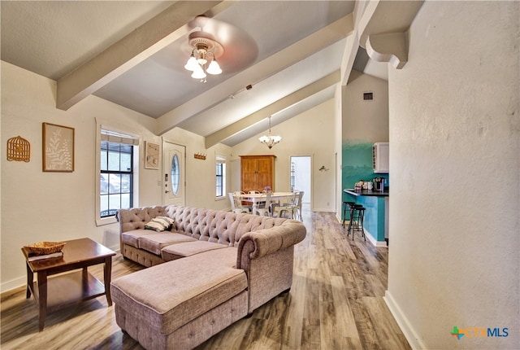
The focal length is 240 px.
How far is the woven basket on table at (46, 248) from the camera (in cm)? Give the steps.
Edge pixels: (24, 248), (65, 243)
Actual span ≈ 36.4 cm
Span in the image = √((65 - 24)² + (248 - 243)²) = 41 px
Depth = focal length · actual span / span in the image = 240 · 36.4 / 41 = 213.1 cm
